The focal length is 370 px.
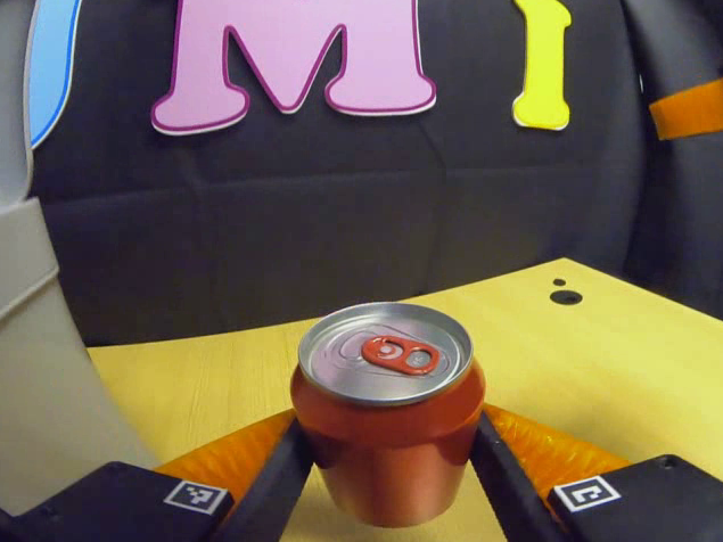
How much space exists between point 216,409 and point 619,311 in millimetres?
587

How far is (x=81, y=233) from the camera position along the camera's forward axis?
37.2cm

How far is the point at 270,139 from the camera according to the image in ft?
1.315

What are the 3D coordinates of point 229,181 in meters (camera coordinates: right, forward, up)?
(-0.164, 0.414, 0.121)

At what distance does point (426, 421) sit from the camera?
9.1 cm

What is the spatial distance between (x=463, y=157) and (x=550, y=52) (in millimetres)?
266

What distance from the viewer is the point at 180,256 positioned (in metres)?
0.443

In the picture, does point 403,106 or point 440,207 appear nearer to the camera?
point 403,106

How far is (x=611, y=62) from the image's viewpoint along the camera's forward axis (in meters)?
0.459

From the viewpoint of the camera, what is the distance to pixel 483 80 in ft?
1.401

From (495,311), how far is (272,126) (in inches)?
16.84

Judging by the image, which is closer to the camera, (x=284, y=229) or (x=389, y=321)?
(x=389, y=321)

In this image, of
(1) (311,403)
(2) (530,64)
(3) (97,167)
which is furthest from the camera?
(2) (530,64)

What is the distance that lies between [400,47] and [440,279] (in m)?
0.403

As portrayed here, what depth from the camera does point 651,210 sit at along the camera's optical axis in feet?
2.063

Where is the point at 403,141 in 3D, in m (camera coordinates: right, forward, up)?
(0.054, 0.446, 0.191)

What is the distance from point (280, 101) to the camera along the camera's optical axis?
376 millimetres

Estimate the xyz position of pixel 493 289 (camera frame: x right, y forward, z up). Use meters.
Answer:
(0.221, 0.585, -0.039)

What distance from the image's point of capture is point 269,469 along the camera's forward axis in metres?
0.094

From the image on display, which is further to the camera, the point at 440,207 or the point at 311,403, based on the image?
the point at 440,207

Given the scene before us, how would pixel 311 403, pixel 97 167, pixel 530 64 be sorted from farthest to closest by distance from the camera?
pixel 530 64 > pixel 97 167 > pixel 311 403

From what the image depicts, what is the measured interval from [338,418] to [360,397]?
0.011m

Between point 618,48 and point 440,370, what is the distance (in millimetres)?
785
